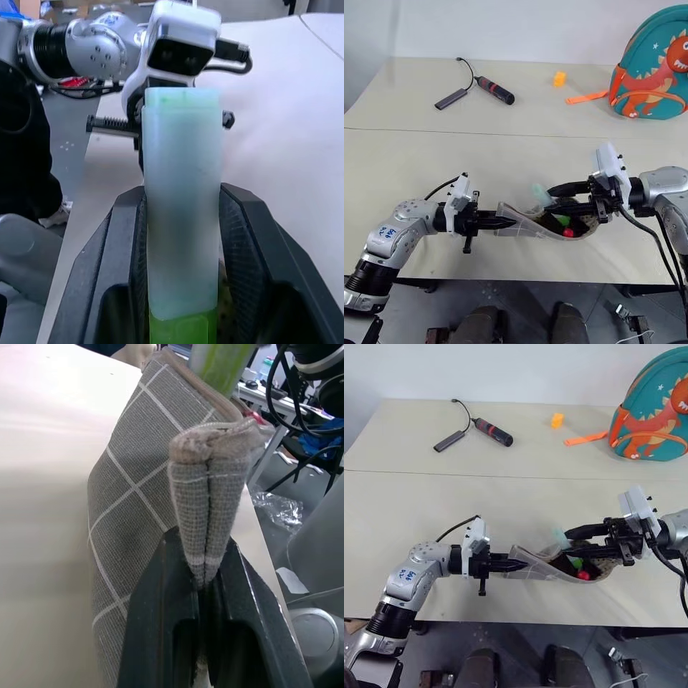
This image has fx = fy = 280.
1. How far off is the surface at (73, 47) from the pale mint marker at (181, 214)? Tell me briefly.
About 25.6cm, straight-line.
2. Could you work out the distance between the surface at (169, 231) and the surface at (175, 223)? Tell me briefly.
Approximately 0.3cm.
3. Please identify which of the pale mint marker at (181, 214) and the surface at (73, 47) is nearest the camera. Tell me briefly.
Going with the pale mint marker at (181, 214).
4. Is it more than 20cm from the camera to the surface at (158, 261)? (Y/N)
N
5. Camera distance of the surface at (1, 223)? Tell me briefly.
Roughly 37.4cm.
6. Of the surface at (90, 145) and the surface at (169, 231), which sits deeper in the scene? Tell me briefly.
The surface at (90, 145) is farther.
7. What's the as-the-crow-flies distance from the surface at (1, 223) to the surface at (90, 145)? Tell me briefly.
About 17.0cm.
